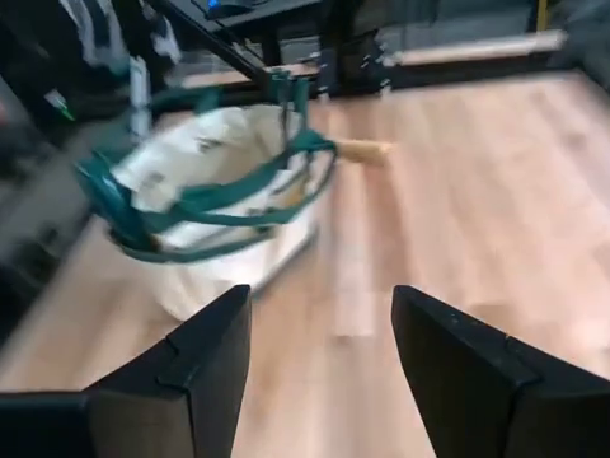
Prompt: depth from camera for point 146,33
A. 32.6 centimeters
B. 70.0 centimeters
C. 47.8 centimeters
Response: B

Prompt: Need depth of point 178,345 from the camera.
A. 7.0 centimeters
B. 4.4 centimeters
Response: A

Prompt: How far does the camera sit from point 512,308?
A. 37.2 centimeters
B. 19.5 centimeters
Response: A

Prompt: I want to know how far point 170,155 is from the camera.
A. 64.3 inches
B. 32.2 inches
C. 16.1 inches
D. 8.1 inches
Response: C

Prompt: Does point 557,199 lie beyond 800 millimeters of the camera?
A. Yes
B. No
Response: B

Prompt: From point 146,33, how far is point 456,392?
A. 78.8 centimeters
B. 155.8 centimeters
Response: A

